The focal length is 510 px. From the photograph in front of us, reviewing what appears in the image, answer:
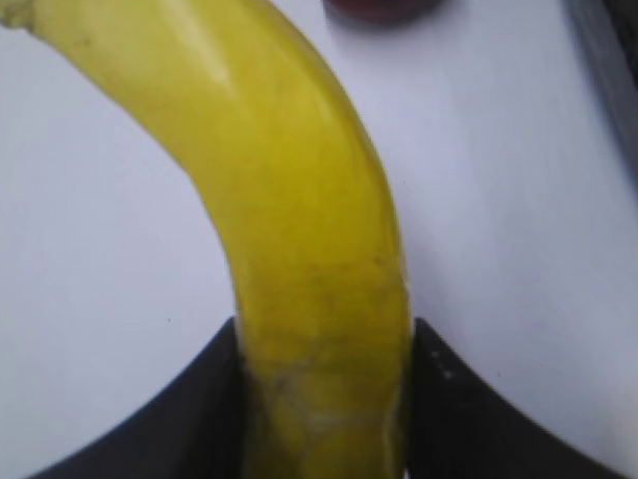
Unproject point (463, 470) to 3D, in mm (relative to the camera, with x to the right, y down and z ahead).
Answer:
(20, 32, 74)

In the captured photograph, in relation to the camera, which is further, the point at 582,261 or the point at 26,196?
the point at 26,196

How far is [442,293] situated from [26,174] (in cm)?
24.5

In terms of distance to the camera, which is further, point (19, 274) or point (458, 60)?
point (19, 274)

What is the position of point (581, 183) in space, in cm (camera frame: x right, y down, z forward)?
(12.2, -2.6, 23.9)

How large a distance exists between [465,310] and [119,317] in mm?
183

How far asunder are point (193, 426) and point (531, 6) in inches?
9.99

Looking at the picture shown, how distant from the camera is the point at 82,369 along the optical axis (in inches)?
11.26

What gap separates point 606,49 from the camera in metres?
0.240

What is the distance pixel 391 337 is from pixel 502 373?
178 mm

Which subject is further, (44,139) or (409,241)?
(44,139)

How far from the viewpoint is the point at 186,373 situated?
0.092m

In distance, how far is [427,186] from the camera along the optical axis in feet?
0.831

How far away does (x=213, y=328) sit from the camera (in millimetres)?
272

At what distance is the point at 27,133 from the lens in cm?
30.3

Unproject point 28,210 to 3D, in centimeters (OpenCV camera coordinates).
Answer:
(-16.9, -1.7, 29.9)

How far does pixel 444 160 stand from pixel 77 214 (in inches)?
8.07

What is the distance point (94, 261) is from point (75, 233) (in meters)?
0.020

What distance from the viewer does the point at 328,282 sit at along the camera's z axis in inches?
3.16

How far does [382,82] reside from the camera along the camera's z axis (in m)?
0.261

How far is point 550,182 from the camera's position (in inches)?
9.52
